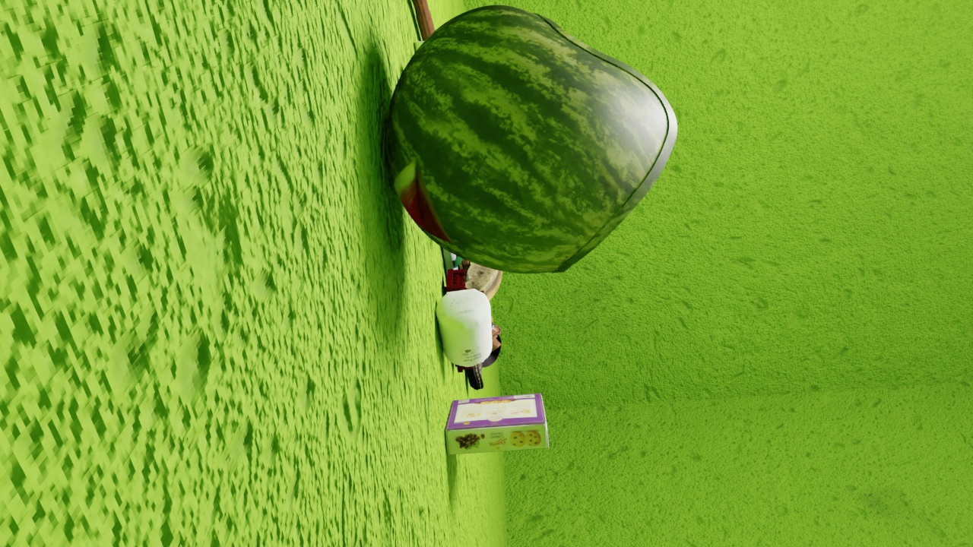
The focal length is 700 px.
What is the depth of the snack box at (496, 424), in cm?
104.0
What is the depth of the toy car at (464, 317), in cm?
114.1
